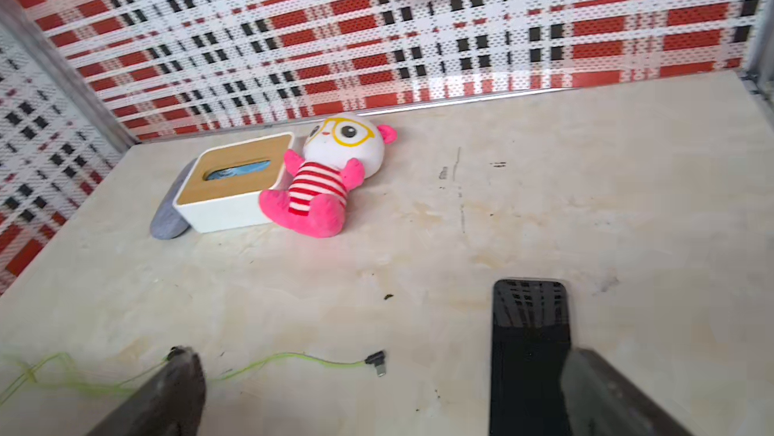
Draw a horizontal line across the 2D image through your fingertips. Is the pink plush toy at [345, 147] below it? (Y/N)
N

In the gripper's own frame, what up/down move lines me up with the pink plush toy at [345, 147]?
12.9 cm down

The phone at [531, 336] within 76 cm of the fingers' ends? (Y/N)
Y

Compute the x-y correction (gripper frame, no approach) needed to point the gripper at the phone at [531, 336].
14.0 cm right, then 20.7 cm down

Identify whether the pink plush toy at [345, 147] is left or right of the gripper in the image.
Left

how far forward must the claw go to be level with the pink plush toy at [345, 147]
42.0 cm

